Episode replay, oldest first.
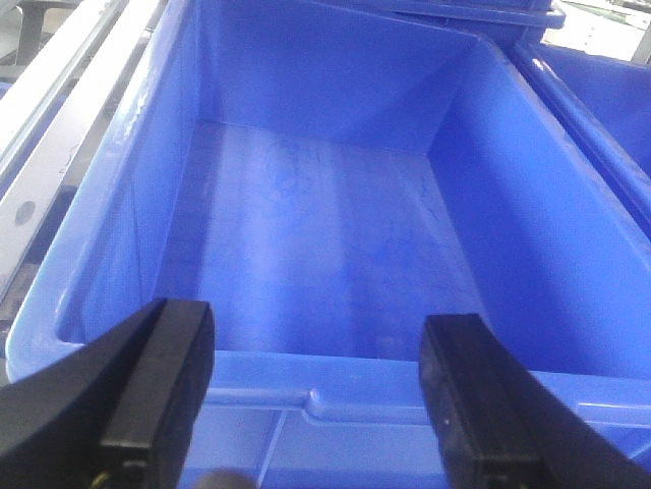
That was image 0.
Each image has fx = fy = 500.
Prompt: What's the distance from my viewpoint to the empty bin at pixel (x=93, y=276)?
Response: roughly 0.238 m

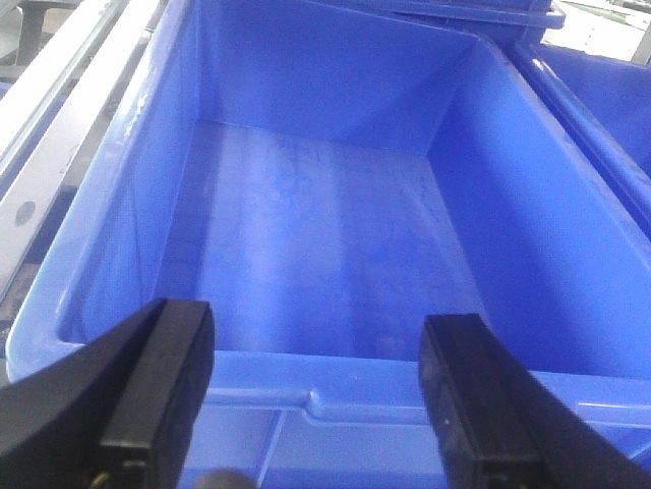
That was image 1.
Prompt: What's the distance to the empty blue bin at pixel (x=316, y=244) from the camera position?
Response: roughly 0.514 m

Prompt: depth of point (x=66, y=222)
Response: roughly 0.246 m

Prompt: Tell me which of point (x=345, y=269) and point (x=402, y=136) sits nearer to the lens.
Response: point (x=345, y=269)

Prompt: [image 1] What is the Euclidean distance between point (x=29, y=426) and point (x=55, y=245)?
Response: roughly 0.189 m

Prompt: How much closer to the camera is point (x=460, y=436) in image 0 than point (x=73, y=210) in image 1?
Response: 0.169 m

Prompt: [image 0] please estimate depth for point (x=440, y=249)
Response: roughly 0.547 m

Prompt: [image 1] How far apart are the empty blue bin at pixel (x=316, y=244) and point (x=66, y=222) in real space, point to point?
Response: roughly 0.295 m

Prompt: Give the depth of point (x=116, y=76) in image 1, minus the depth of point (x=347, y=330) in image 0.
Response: 0.229 m

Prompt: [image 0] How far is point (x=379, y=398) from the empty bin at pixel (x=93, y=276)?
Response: roughly 0.142 m

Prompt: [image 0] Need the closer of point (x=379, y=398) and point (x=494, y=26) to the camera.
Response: point (x=379, y=398)

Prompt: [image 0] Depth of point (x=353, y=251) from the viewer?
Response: roughly 0.518 m

